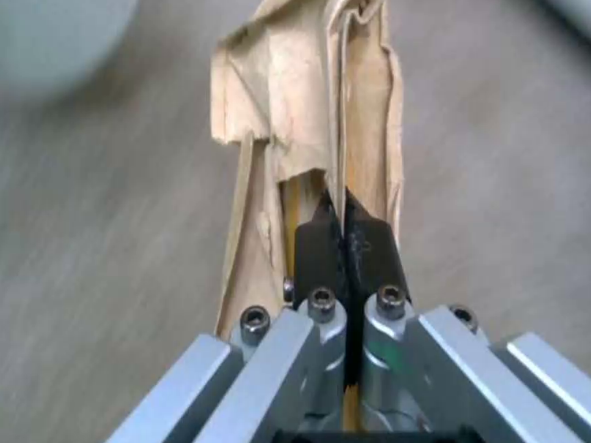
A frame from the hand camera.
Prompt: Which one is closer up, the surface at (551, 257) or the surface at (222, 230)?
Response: The surface at (222, 230).

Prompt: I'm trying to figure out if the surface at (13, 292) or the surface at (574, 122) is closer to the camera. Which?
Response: The surface at (13, 292).

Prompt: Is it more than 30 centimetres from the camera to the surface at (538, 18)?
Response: Yes.

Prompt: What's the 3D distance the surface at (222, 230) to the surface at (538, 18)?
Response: 68.8 centimetres.

